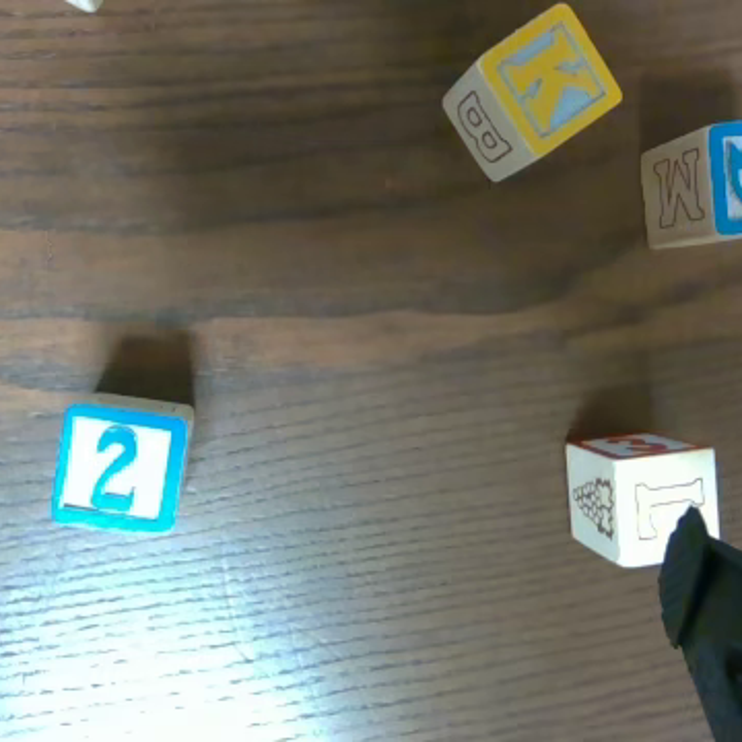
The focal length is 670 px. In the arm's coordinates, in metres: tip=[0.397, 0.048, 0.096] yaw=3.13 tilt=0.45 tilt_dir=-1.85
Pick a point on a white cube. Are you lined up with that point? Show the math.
White cube: pixel (124, 431)
Where the gripper would land: (269, 487)
Offset right in the image ≈ -0.037 m
Offset up in the image ≈ 0.020 m
Image right, in the arm's axes = (cos(yaw), sin(yaw)) = (cos(3.13), sin(3.13)) = (-1.000, 0.012)
Image up, in the arm's axes = (-sin(yaw), cos(yaw)) = (-0.012, -1.000)
Move = offset right × image right + offset up × image up = -0.037 × (-1.000, 0.012) + 0.020 × (-0.012, -1.000) = (0.037, -0.020) m
Goal = tip + move = (0.397, 0.048) + (0.037, -0.020) = (0.434, 0.028) m
Length of the move = √(0.037² + (-0.020)²) = 0.042 m
Lined up (within 0.02 m)? 0.042 ≥ 0.02, so no
